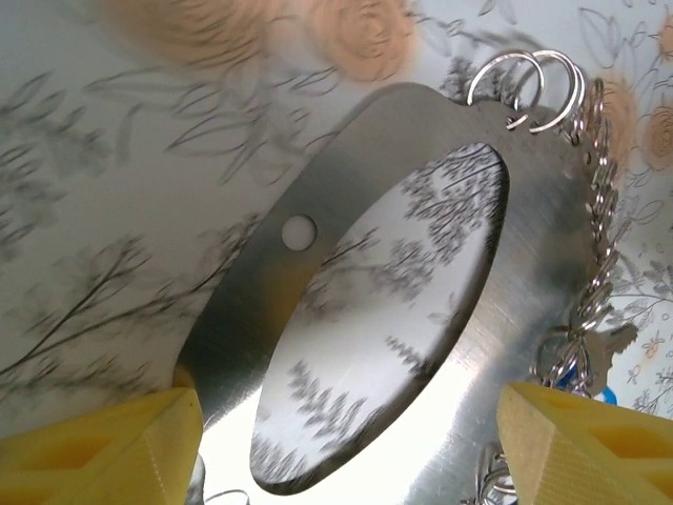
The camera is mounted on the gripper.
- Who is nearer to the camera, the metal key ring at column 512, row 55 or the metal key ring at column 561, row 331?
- the metal key ring at column 512, row 55
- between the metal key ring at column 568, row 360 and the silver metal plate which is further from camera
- the metal key ring
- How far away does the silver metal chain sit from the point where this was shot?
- 5.7 in
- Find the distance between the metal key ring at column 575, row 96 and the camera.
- 5.6 in
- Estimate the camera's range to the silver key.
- 6.6 in
